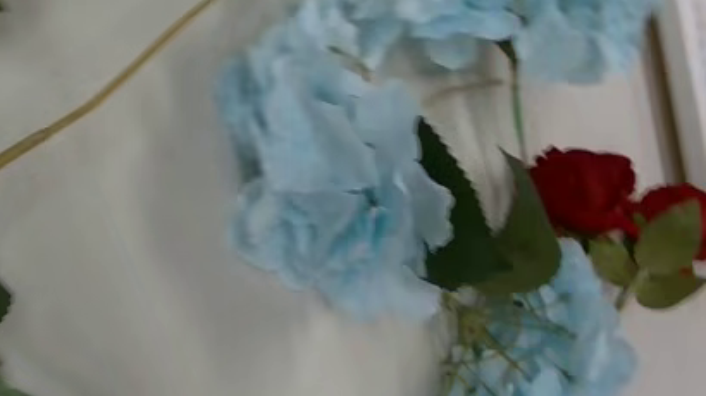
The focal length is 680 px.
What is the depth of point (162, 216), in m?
0.31
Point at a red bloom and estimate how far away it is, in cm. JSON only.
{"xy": [581, 191], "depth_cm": 47.1}
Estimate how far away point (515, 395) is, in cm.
37.3
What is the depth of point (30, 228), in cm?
26.6
